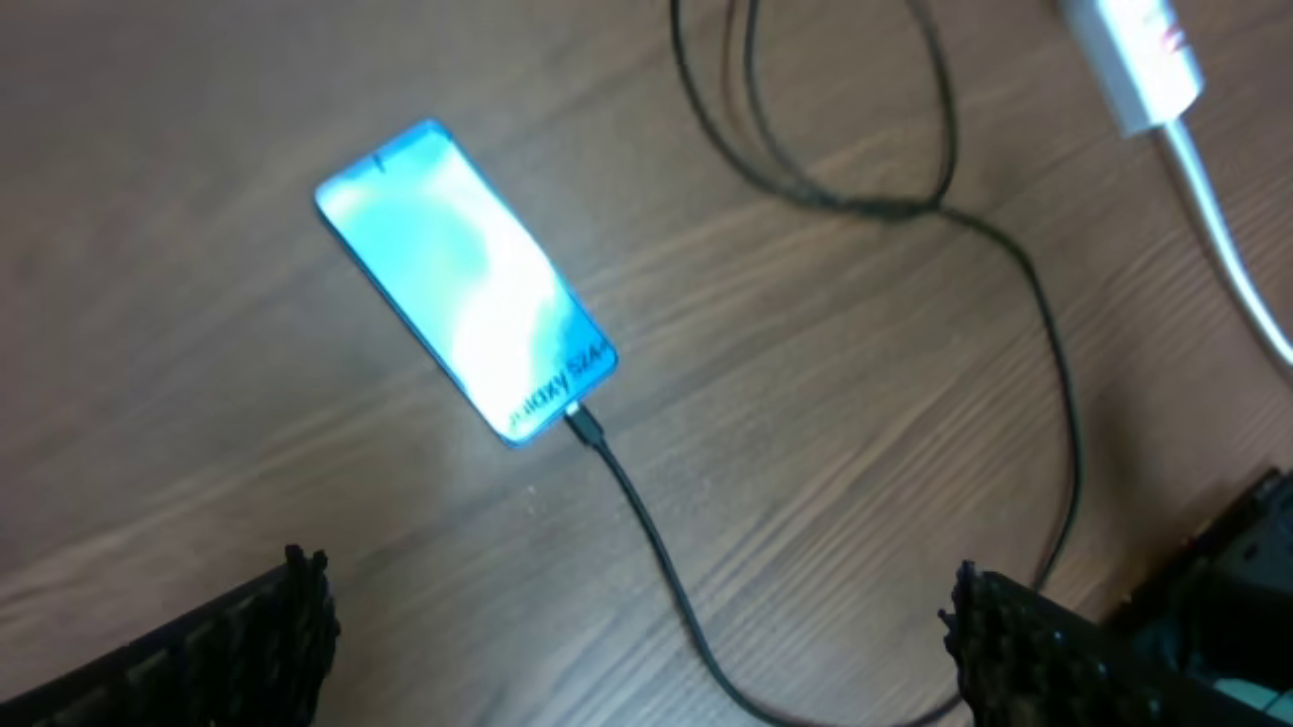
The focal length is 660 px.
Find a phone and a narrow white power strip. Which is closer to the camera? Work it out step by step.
Phone: at (455, 263), depth ~ 32.9 cm
Narrow white power strip: at (1128, 33), depth ~ 45.9 cm
Comparison: 32.9 < 45.9
Answer: phone
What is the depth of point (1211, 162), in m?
0.51
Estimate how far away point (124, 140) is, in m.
0.30
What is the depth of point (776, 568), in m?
0.38
